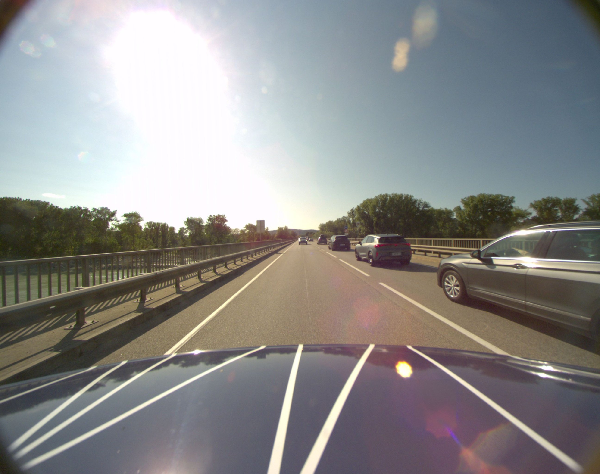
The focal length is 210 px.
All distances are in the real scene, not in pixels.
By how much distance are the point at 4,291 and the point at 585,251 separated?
26.7 feet

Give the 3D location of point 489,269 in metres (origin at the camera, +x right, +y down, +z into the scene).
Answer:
(3.10, 0.49, 3.46)

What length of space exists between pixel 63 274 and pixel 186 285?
3.01 m

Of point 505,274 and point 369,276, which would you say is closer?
point 505,274

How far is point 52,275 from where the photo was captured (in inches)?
158

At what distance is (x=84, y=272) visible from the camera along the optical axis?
14.8ft

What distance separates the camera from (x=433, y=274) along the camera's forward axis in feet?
28.3

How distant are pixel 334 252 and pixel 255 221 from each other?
10.2 m

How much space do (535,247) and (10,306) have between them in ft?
26.9

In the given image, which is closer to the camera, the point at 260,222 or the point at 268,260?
the point at 268,260

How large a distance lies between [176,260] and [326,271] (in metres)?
6.36

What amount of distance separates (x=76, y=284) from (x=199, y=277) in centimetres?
319

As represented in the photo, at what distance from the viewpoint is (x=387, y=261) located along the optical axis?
30.2 ft

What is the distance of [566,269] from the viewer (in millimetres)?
2648

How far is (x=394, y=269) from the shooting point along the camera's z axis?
1015cm

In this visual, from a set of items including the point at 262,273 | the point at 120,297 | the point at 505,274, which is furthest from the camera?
the point at 262,273

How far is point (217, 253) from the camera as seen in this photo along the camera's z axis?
1191cm

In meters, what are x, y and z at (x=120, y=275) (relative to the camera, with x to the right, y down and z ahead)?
(-4.70, 0.93, 5.47)

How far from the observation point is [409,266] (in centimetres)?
958

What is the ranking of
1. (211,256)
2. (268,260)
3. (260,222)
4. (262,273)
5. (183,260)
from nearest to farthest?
1. (183,260)
2. (262,273)
3. (211,256)
4. (268,260)
5. (260,222)

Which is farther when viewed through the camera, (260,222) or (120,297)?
(260,222)

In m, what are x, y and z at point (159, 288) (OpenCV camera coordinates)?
(-3.25, 1.12, 4.84)

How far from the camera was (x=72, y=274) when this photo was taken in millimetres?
4338
